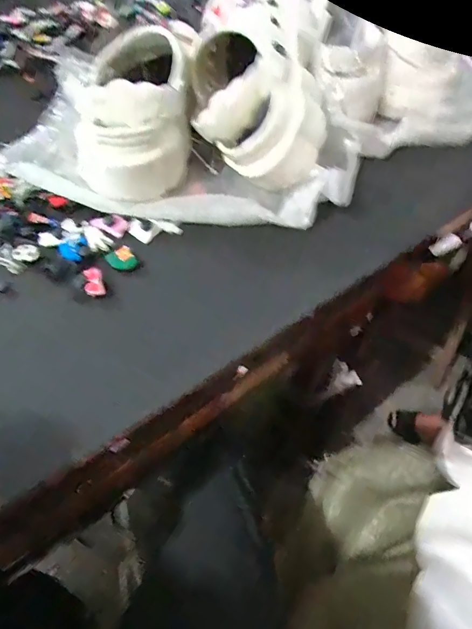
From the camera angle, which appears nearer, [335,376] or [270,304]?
[270,304]

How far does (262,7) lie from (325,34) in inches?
2.99

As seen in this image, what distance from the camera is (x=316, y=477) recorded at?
707 mm

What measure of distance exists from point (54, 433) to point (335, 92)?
17.26 inches

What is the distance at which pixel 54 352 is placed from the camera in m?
0.383

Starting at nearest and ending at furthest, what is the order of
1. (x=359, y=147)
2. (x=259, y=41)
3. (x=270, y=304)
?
(x=259, y=41) → (x=359, y=147) → (x=270, y=304)

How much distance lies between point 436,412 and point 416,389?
0.242 feet

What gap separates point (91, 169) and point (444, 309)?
3.092ft

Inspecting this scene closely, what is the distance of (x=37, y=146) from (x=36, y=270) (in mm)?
149

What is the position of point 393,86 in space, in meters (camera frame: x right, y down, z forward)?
(0.176, -0.256, 0.481)

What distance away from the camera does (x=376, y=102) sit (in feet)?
1.634

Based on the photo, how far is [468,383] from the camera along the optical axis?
1001 millimetres

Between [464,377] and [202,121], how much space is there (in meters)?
0.908

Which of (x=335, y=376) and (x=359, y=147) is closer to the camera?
(x=359, y=147)

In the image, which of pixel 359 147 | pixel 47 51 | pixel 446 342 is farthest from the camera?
pixel 446 342

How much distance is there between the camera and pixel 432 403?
1135 mm

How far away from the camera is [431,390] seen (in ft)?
3.722

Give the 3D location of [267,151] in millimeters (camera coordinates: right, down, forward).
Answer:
(29, -150, 393)

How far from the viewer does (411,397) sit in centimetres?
115.3

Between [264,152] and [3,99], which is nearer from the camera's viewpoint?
[264,152]

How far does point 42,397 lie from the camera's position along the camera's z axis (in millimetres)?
387

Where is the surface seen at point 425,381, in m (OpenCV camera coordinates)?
(0.503, 0.178, 1.139)

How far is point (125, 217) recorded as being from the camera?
0.419 meters
